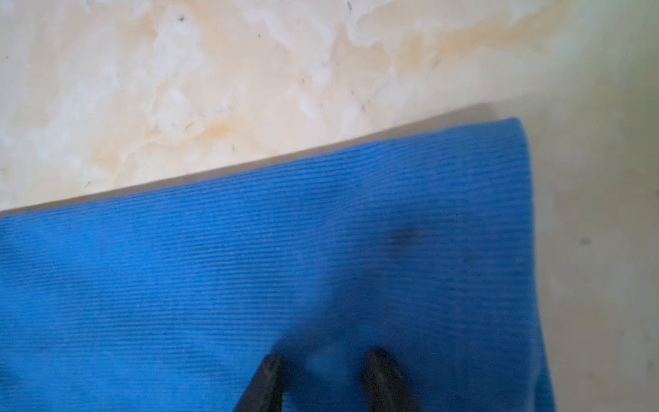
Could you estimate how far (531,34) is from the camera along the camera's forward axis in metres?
0.09

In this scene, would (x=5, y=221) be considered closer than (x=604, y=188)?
No

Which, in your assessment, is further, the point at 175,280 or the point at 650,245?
the point at 175,280

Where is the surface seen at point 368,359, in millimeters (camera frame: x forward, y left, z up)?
(90, -12, -46)

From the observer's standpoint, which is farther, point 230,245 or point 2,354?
point 2,354

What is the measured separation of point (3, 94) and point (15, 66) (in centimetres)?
1.5

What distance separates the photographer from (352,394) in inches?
3.48

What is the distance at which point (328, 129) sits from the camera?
0.10 m

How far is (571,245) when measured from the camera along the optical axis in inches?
3.31

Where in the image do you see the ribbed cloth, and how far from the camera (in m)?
(219, 273), 0.102 m

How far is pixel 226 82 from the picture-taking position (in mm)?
111

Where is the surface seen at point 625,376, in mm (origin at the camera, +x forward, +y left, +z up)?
(80, -82, -45)

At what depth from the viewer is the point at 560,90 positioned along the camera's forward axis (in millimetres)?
86

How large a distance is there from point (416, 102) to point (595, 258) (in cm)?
6.7

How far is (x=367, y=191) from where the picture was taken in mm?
89

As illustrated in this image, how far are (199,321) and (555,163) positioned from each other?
0.412 feet

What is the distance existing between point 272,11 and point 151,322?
0.12 meters

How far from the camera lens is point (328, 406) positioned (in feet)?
0.29
